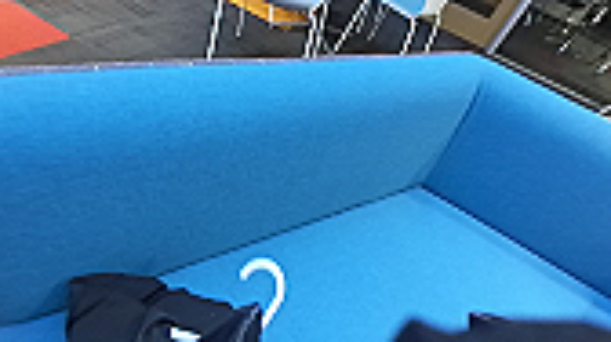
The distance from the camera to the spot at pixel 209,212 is 20.6in.
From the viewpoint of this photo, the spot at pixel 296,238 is 26.6in away.
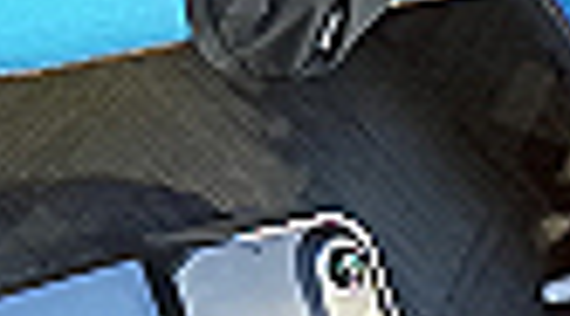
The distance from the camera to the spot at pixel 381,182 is 40.6in.
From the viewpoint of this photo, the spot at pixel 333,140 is 38.9in away.
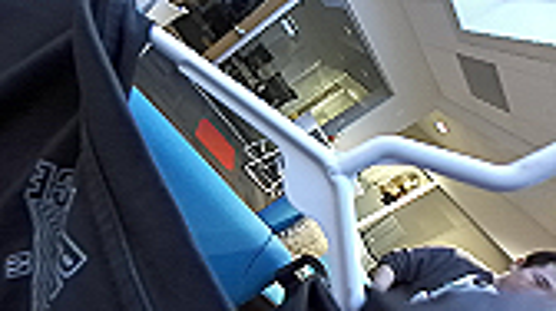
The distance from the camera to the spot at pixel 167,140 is 39.1in.
